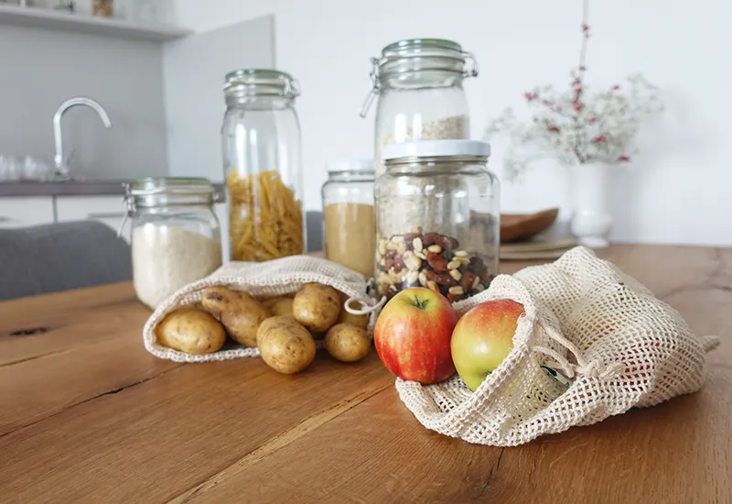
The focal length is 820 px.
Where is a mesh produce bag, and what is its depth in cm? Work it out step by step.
Location: (572, 345)
Endpoints: (413, 411), (679, 315)
Size in the image = √((679 − 413)² + (411 − 315)²) = 283 px
Actual size ≈ 21.3 cm
Distance = focal length × actual size ÷ size in the image = 820 × 21.3 ÷ 283 = 61.7 cm
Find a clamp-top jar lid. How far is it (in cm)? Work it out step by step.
Location: (419, 61)
Endpoints: (371, 72), (471, 53)
Size in the image = √((471 − 371)² + (72 − 53)²) = 102 px
Actual size ≈ 11.4 cm
Distance = focal length × actual size ÷ size in the image = 820 × 11.4 ÷ 102 = 91.6 cm
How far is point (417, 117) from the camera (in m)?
0.957
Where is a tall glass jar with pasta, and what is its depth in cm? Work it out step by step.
Location: (262, 166)
Endpoints: (258, 69), (267, 259)
Size in the image = √((267 − 258)² + (259 − 69)²) = 190 px
Actual size ≈ 24.0 cm
Distance = focal length × actual size ÷ size in the image = 820 × 24.0 ÷ 190 = 103.6 cm
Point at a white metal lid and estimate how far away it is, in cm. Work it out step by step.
Location: (436, 148)
Endpoints: (383, 150), (489, 147)
Size in the image = √((489 − 383)² + (150 − 147)²) = 106 px
Actual size ≈ 9.7 cm
Distance = focal length × actual size ÷ size in the image = 820 × 9.7 ÷ 106 = 75.0 cm
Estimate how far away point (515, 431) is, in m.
0.580
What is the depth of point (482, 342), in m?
0.622
